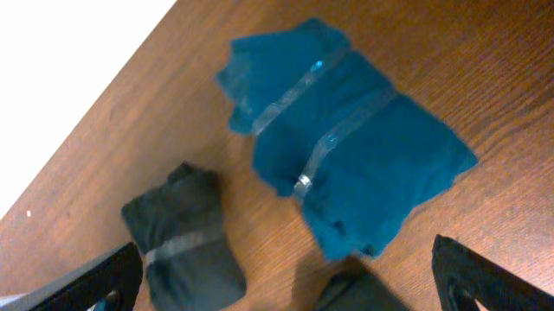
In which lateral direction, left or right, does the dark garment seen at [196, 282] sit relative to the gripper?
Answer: left
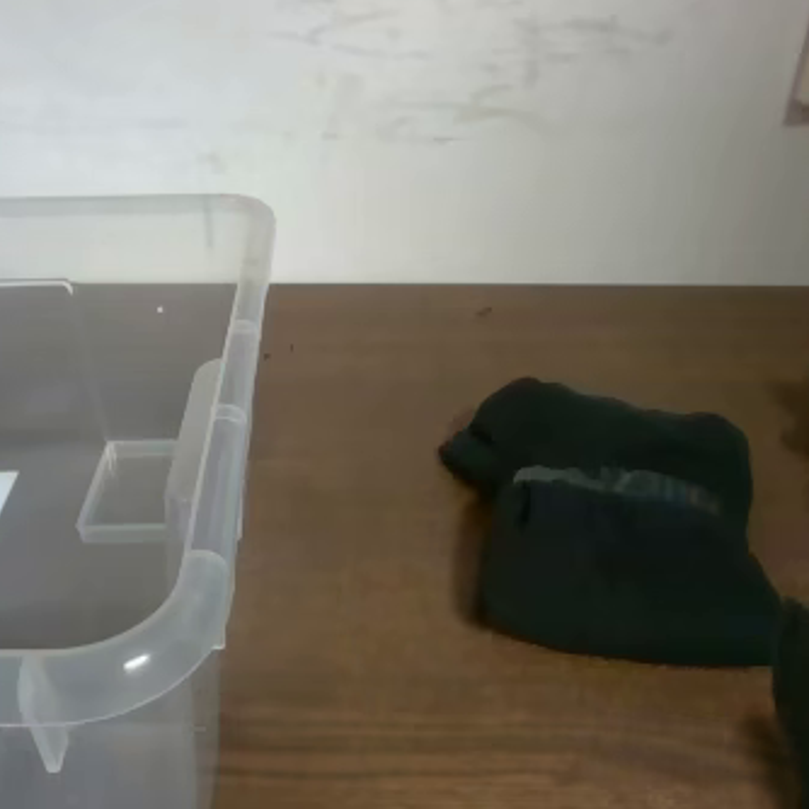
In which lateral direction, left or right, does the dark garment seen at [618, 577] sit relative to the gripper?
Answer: right
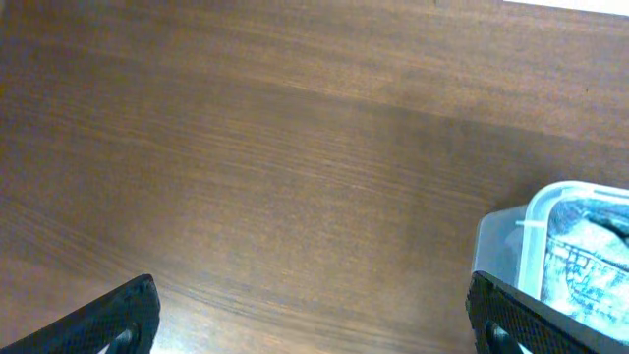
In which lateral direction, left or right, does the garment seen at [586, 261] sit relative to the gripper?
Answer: right
